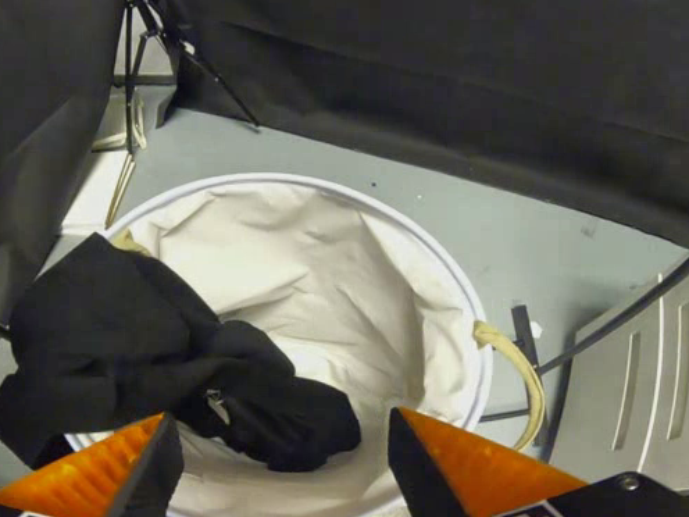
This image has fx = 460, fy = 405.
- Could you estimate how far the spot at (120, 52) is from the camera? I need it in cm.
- approx. 82.9 centimeters
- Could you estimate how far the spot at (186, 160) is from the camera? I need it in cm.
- approx. 104.8 centimeters
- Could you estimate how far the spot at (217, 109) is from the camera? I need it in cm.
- approx. 103.4 centimeters
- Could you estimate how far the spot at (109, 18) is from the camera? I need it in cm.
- approx. 73.9 centimeters
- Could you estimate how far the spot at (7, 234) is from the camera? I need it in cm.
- approx. 80.9 centimeters
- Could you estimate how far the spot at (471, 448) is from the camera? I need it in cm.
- approx. 12.1 centimeters
